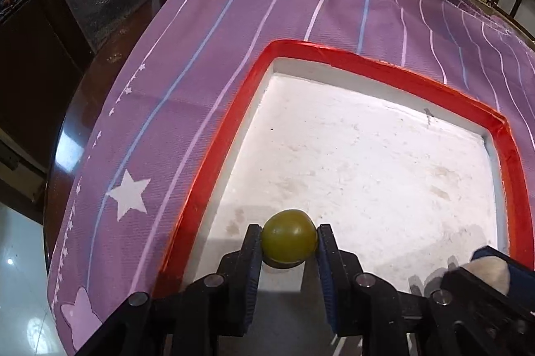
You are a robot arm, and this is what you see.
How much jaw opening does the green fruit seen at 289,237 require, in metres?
0.025
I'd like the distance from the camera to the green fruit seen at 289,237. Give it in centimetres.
10.8
